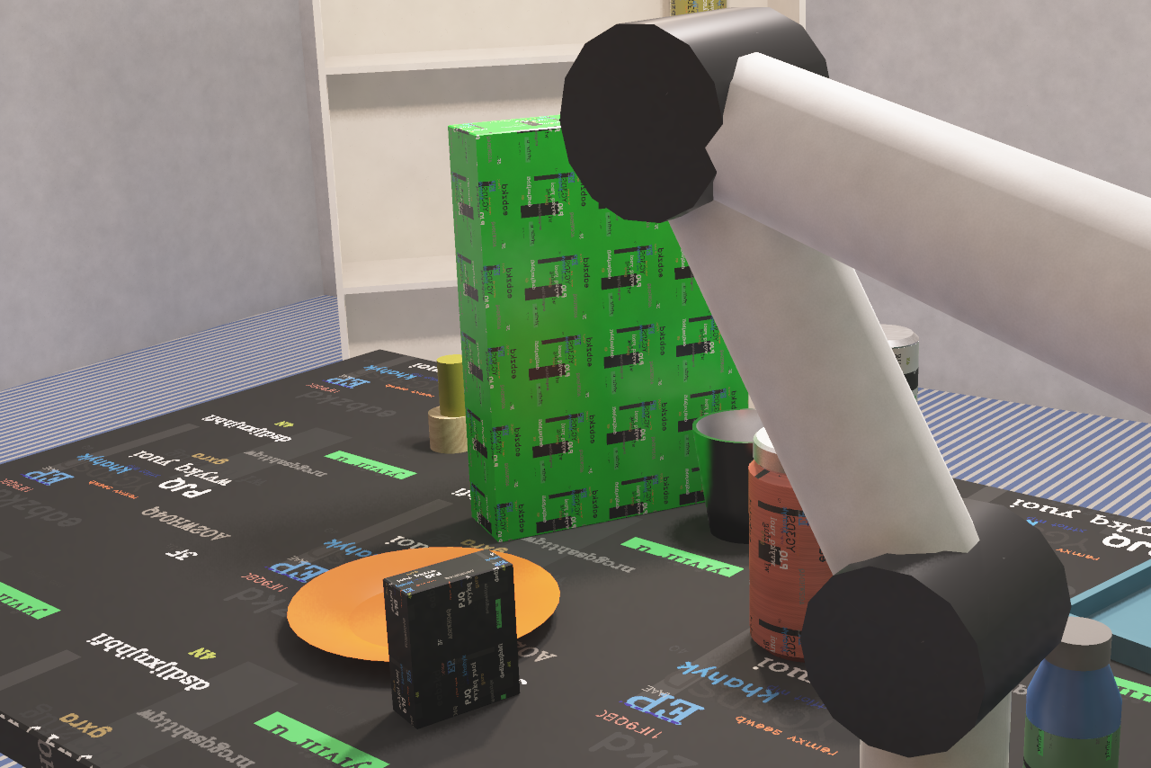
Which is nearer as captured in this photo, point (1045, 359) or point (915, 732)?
point (1045, 359)

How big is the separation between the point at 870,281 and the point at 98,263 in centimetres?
208.9

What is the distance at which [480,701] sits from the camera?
0.918m

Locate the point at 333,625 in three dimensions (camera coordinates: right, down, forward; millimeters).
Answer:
(-152, 151, 1011)

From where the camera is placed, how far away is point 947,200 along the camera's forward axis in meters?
0.554

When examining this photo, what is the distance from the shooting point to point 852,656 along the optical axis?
0.670 m

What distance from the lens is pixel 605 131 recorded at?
67.9 cm

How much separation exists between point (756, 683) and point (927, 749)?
279 mm

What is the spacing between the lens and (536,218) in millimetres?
1100

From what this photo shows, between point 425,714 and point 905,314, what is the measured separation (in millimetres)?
3170

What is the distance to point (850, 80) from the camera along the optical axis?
3.850 metres

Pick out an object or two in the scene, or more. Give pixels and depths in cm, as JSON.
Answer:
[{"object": "cylinder", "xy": [450, 386], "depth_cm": 133.0}]

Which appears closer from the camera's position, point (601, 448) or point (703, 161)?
point (703, 161)

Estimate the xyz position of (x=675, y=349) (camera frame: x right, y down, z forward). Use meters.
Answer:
(0.073, -0.025, 1.169)

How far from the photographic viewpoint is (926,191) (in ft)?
1.842

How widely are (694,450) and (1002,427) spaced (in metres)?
2.593

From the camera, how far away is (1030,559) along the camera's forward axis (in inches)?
27.02

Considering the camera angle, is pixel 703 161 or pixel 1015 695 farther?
pixel 1015 695
